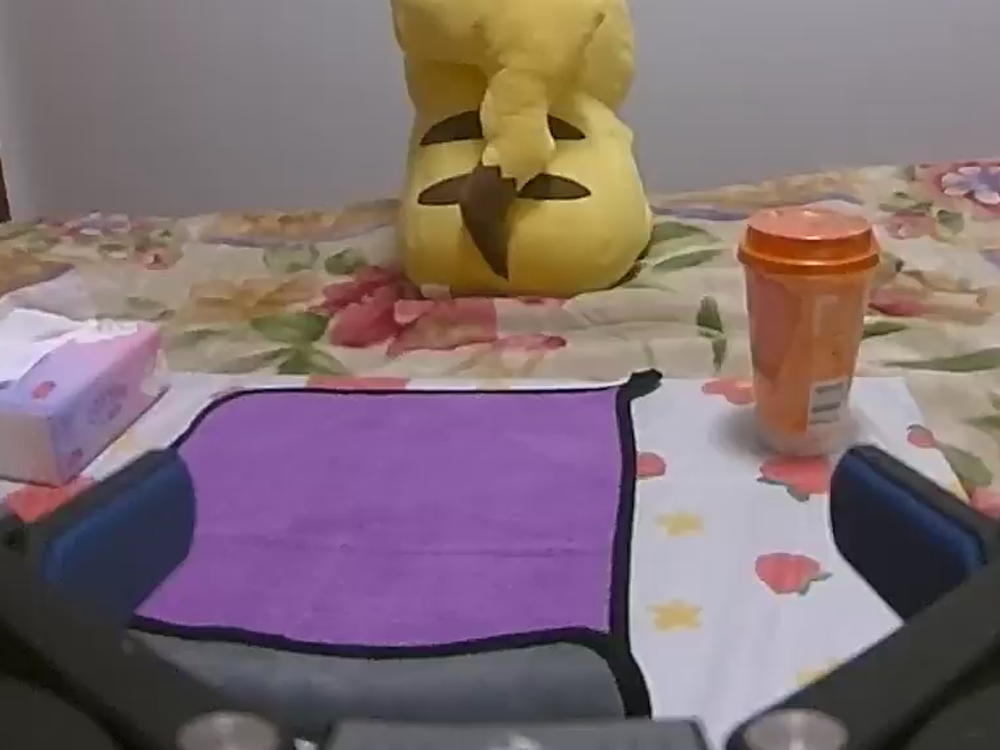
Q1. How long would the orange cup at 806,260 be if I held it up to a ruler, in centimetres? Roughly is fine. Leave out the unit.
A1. 15

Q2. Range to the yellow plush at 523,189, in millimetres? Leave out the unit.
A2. 869

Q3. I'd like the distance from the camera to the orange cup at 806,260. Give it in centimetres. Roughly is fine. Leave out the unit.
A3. 52

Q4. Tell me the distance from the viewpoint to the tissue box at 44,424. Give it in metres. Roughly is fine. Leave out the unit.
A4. 0.54

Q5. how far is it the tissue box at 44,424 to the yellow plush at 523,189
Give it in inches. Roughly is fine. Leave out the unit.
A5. 19

